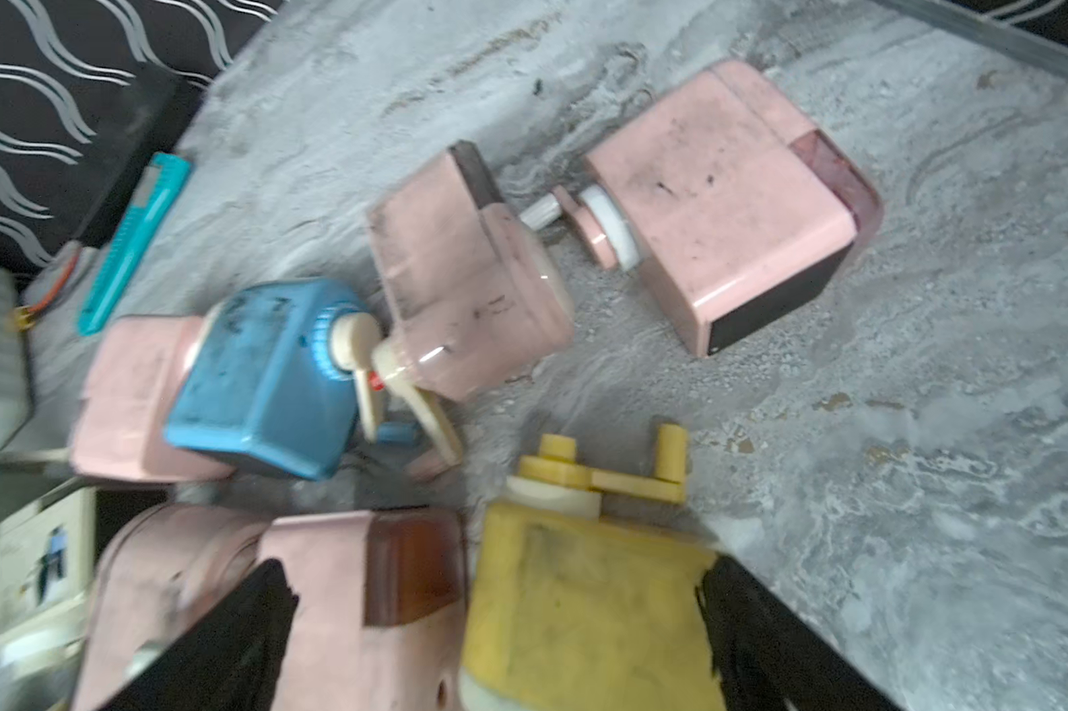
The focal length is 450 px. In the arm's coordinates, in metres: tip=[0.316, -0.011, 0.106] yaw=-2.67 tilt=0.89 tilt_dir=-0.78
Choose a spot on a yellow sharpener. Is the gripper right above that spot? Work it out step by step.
Yellow sharpener: at (589, 598)
Where the gripper would land: (563, 568)
Gap right in the image: about 0.007 m
Gap up in the image: about -0.007 m
Image right, in the arm's axes = (cos(yaw), sin(yaw)) = (cos(-2.67), sin(-2.67)) = (-0.891, -0.454)
Image up, in the arm's axes = (-sin(yaw), cos(yaw)) = (0.454, -0.891)
Move = gap right * image right + gap up * image up = 0.007 * (-0.891, -0.454) + (-0.007) * (0.454, -0.891) = (-0.009, 0.003) m
Goal = tip + move = (0.316, -0.011) + (-0.009, 0.003) = (0.307, -0.008) m
Distance to move = sqrt((-0.009)^2 + 0.003^2) = 0.009 m
Lined up (within 0.02 m)? 0.009 < 0.02, so yes
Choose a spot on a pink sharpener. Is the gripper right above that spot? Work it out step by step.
Pink sharpener: at (363, 631)
Where the gripper would land: (563, 568)
Gap right in the image: about -0.066 m
Gap up in the image: about -0.019 m
Image right, in the arm's axes = (cos(yaw), sin(yaw)) = (cos(-2.67), sin(-2.67)) = (-0.891, -0.454)
Image up, in the arm's axes = (-sin(yaw), cos(yaw)) = (0.454, -0.891)
Move = gap right * image right + gap up * image up = -0.066 * (-0.891, -0.454) + (-0.019) * (0.454, -0.891) = (0.050, 0.047) m
Goal = tip + move = (0.316, -0.011) + (0.050, 0.047) = (0.366, 0.036) m
Distance to move = sqrt(0.050^2 + 0.047^2) = 0.069 m
Lined up (within 0.02 m)? 0.069 >= 0.02, so no
